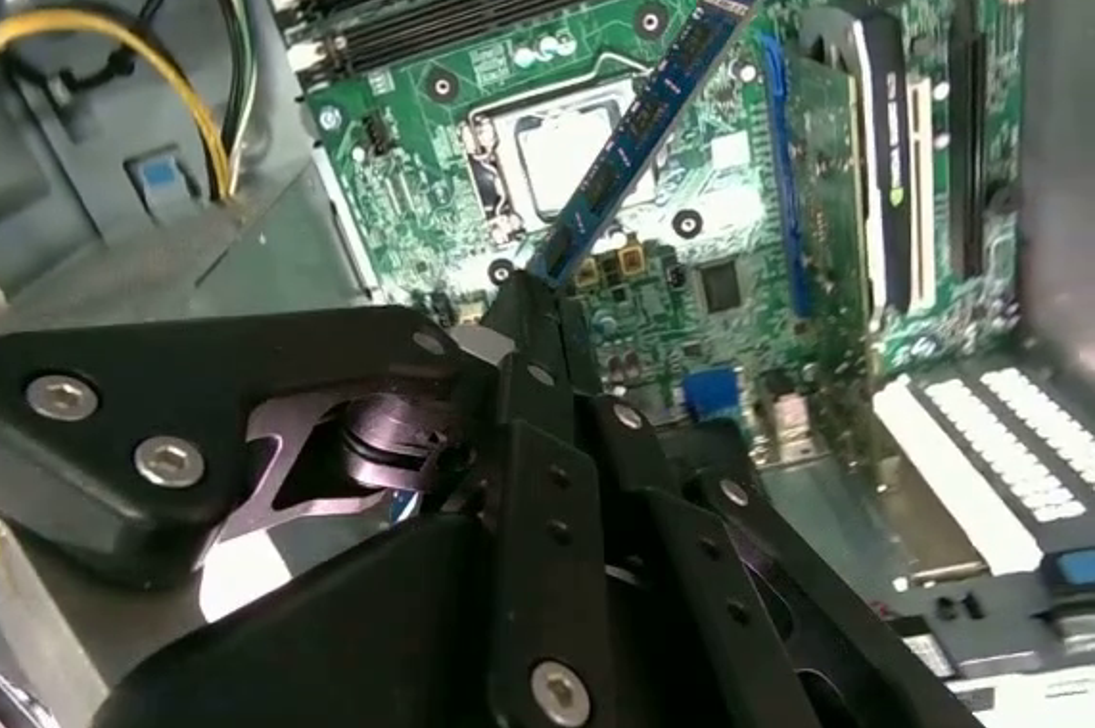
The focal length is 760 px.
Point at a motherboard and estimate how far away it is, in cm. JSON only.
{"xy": [812, 248], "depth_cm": 26.5}
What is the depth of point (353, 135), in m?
0.28
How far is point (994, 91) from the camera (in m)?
0.26
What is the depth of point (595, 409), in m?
0.13
